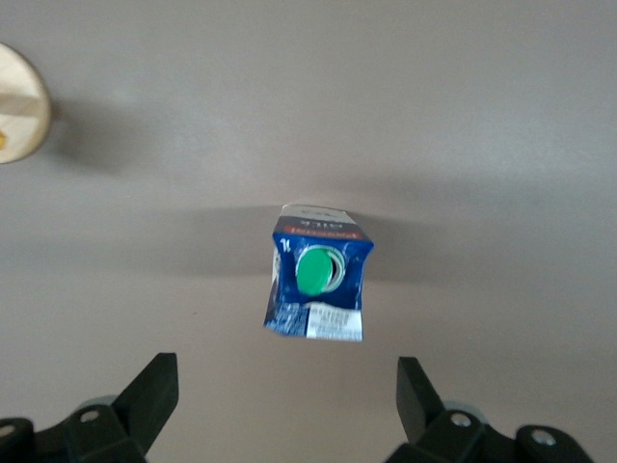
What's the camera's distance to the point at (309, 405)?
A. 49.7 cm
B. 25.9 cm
A.

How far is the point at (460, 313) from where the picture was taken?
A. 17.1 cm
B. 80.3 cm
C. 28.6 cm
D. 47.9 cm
D.

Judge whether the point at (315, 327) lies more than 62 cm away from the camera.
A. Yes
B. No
B.

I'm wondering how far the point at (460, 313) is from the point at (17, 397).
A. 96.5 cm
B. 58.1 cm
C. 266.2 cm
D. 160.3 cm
B.

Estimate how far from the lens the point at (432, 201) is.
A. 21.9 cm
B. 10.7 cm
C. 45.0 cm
C.

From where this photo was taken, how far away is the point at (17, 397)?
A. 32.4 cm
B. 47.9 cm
B.

